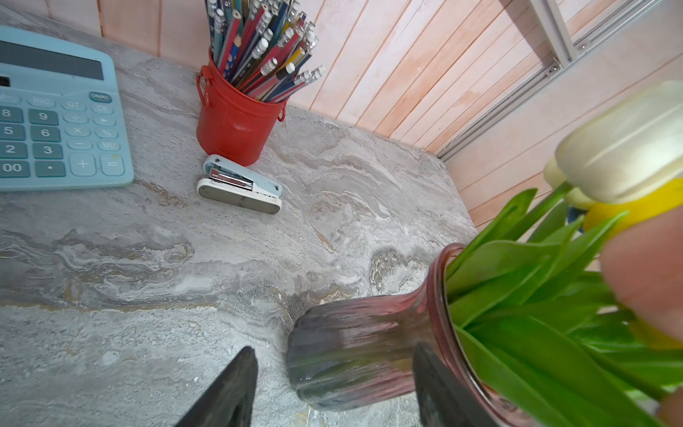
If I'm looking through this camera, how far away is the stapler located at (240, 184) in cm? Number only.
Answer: 30.6
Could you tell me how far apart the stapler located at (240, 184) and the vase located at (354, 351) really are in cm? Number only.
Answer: 22.6
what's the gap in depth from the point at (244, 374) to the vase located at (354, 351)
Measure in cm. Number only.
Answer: 11.3
